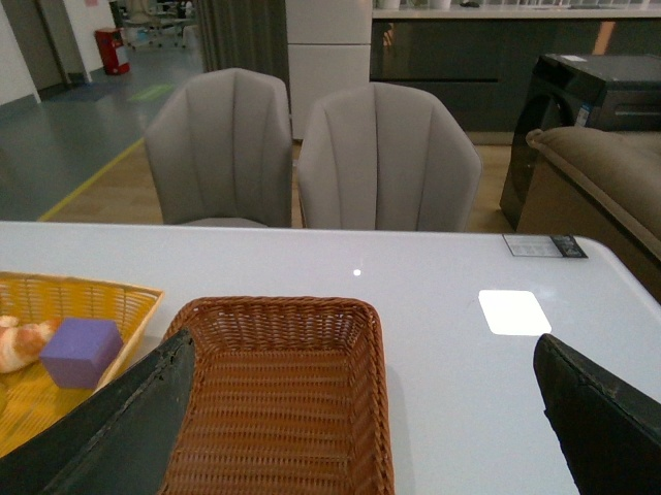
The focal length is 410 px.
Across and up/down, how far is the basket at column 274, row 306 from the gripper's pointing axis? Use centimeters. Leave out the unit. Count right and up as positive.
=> (-8.1, -25.1)
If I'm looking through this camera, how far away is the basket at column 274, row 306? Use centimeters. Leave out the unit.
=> 52.1
